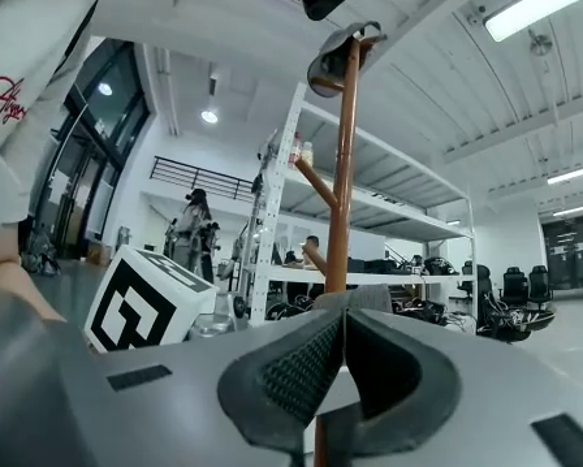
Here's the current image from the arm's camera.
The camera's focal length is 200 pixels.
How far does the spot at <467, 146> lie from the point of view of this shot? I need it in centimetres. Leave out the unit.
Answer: 179.5
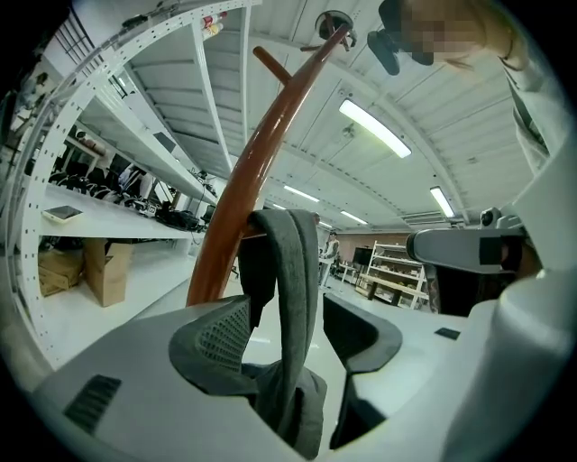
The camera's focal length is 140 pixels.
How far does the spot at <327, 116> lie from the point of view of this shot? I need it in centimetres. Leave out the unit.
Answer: 168.3
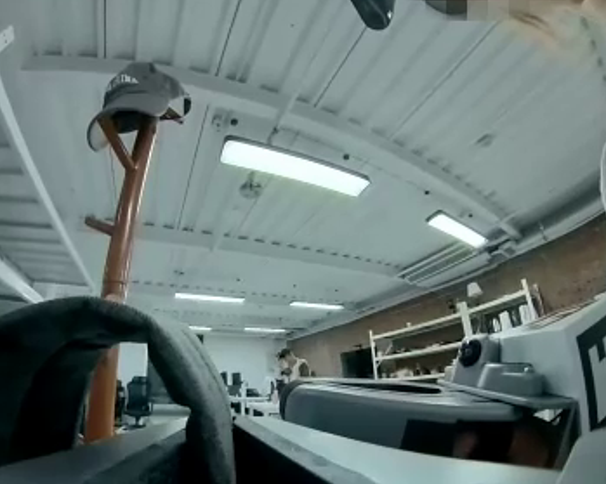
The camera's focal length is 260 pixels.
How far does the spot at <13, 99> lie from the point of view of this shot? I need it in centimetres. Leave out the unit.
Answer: 103.1
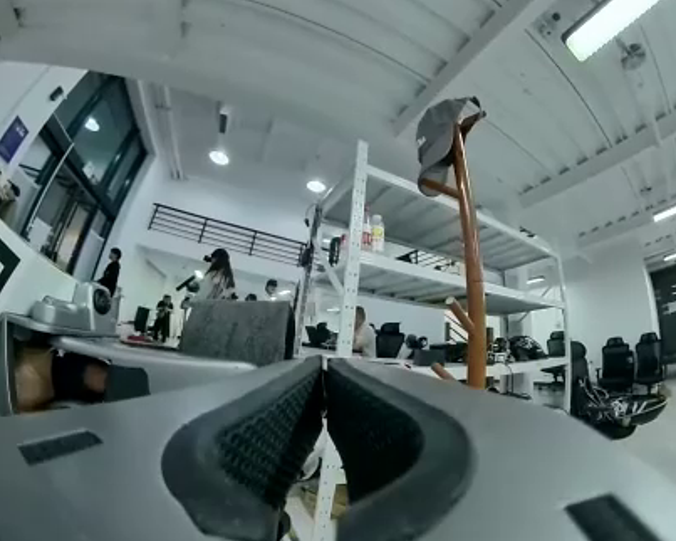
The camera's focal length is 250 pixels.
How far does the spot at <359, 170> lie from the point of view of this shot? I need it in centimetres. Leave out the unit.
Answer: 98.8
